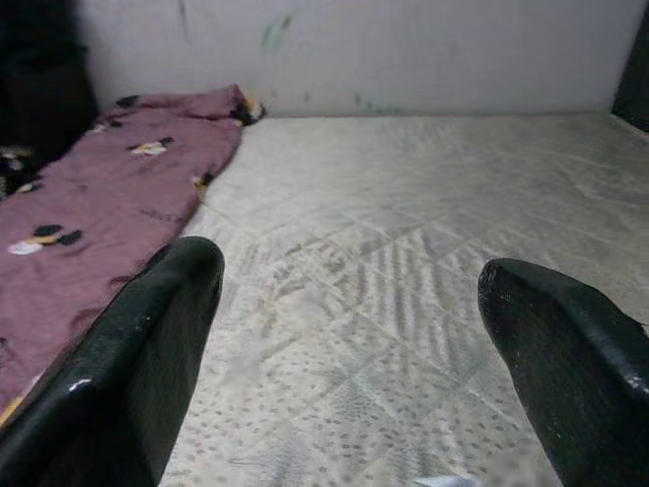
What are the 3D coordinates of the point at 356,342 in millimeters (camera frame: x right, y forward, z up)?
(43, 580, -141)

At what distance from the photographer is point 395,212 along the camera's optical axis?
2.869 ft

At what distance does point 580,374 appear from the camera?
6.6 cm

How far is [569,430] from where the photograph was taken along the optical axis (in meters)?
0.069

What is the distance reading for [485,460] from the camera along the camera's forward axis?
43.4cm

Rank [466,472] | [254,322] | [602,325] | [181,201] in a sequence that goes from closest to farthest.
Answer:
[602,325] → [466,472] → [254,322] → [181,201]

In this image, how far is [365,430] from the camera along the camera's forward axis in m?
0.469

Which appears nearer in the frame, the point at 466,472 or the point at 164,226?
the point at 466,472

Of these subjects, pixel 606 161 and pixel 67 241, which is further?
pixel 606 161

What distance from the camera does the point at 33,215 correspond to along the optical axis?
2.965 feet

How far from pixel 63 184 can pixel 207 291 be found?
3.708 feet

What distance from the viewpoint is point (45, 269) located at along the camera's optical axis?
727 mm

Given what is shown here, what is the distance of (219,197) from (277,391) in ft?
1.872

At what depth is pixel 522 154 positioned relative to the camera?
110.5cm

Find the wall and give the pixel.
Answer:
[407,50]

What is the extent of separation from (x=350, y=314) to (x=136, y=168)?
747 millimetres

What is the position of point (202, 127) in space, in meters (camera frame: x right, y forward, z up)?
(-0.387, 1.282, 0.360)

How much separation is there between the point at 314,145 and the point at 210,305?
116.3 centimetres
